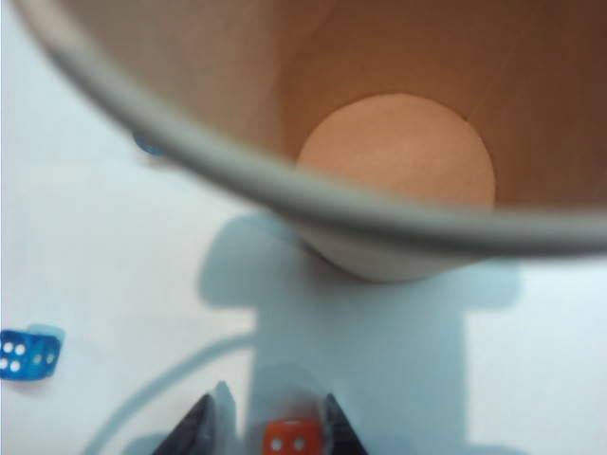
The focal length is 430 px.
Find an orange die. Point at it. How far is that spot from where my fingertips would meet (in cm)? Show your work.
Where the fingertips would meet: at (268, 394), depth ≈ 9.6 cm
Orange die: at (291, 436), depth ≈ 9.4 cm
Ahead = object depth − fingertip depth = 9.4 − 9.6 = -0.2 cm
Right of the fingertips ≈ 0.5 cm
Down from the fingertips ≈ 0.9 cm
Straight-line distance = √(ahead² + right² + down²) = √((-0.2)² + 0.5² + 0.9²) = 1.0 cm
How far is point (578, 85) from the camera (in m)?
0.075
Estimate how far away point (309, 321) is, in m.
0.111
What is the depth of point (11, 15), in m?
0.148
